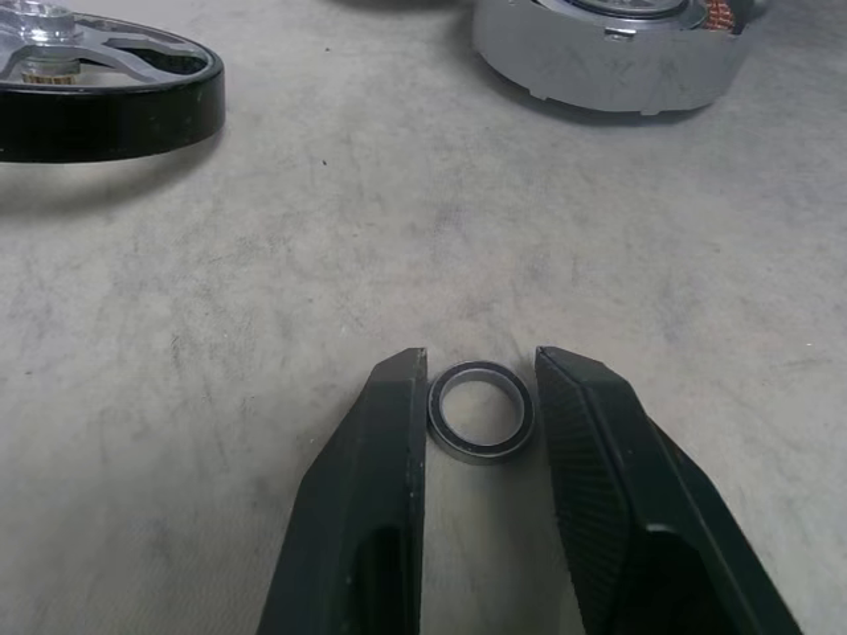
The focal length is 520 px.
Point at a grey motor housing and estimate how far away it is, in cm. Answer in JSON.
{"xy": [589, 53], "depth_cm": 14.7}
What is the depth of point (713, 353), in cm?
10.9
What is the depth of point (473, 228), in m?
0.129
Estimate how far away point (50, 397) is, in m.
0.094
